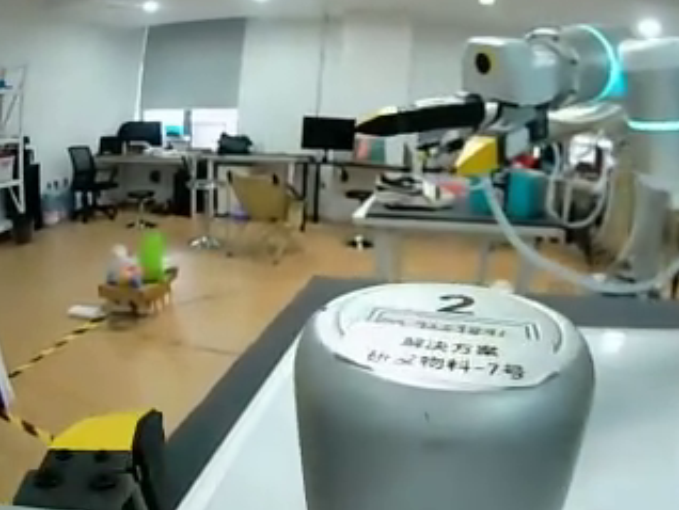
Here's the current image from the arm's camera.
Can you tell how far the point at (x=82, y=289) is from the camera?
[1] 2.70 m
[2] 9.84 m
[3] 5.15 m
1
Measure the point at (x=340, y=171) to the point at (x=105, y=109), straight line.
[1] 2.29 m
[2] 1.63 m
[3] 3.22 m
3
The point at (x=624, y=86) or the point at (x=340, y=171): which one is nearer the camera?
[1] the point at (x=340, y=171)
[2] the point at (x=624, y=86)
2
